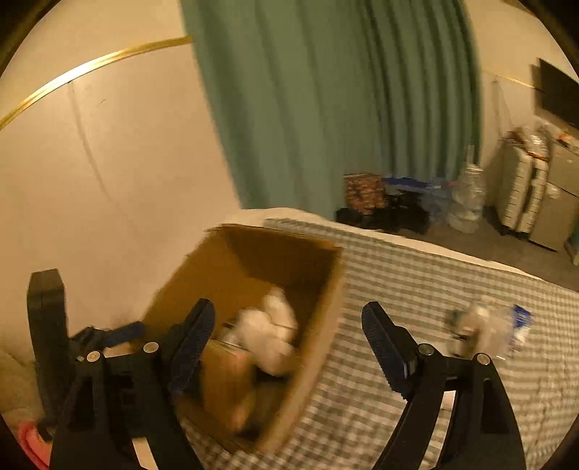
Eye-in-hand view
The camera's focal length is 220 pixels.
I'd like the distance from the camera to the spot at x=277, y=356.

0.211 meters

Given the spot at x=165, y=214 and the spot at x=136, y=113, return the one closer to the camera.

The spot at x=136, y=113

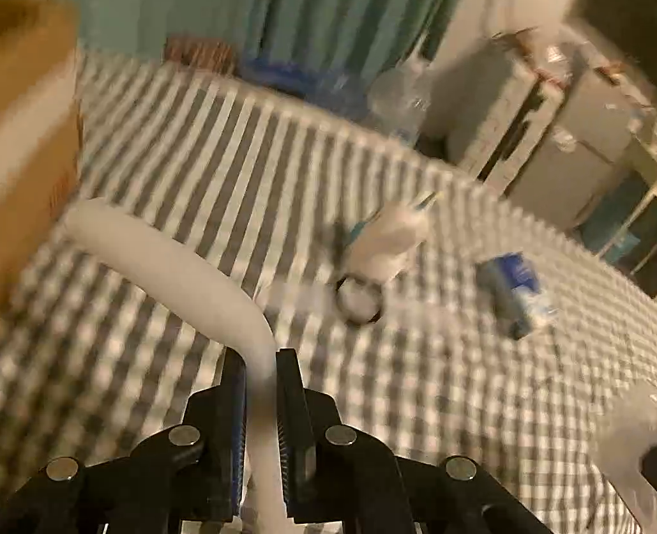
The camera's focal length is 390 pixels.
I'd like the distance from the camera to the spot at x=160, y=50.

0.988 meters

Given the spot at x=388, y=159 and the spot at x=269, y=13, return the one closer to the camera.

The spot at x=388, y=159

